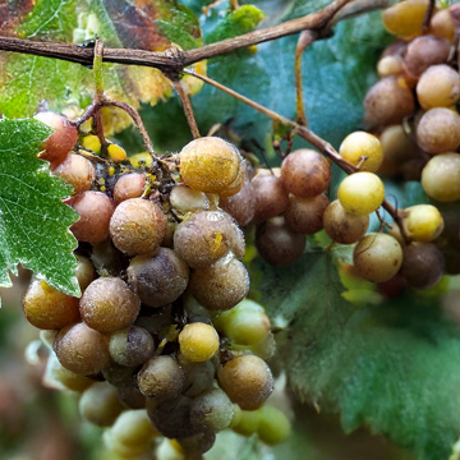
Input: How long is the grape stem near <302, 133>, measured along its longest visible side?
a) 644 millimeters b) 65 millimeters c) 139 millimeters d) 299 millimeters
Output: b)
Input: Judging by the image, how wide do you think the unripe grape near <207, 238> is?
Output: 14 millimeters
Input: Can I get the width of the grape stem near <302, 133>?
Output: 2 millimeters
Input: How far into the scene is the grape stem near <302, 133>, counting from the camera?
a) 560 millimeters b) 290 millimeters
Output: b)
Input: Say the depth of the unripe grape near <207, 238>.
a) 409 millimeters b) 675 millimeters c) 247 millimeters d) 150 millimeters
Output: c)
